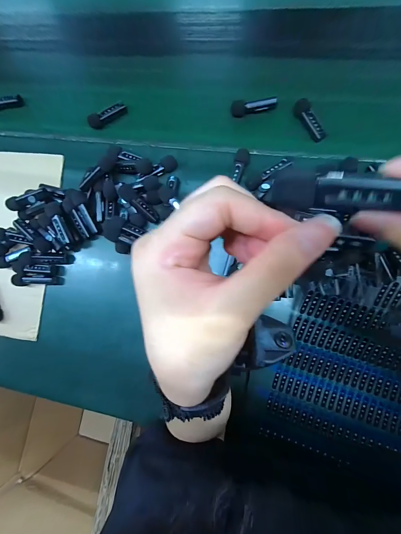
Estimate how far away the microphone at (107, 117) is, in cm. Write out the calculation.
Edges: (88, 124), (127, 108)
Physical size parallel to the image plane: about 6.7 cm
Size in pixels = sqrt((127 - 88)^2 + (124 - 108)^2) = 42 px
Focal length: about 240 px
Distance from the camera = focal length * physical size / size in pixels = 240 * 6.7 / 42 = 38.3 cm
